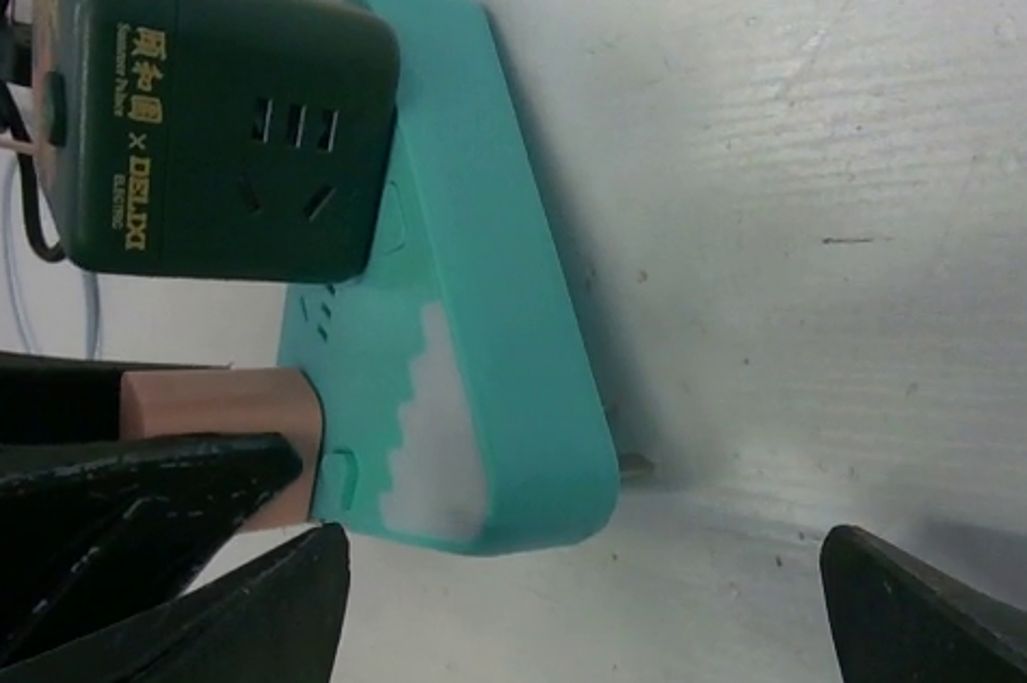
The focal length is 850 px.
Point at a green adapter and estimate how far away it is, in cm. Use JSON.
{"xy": [217, 91], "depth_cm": 14.8}
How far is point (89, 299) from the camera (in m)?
0.409
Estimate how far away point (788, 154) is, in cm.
15.8
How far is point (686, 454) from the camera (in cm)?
18.7
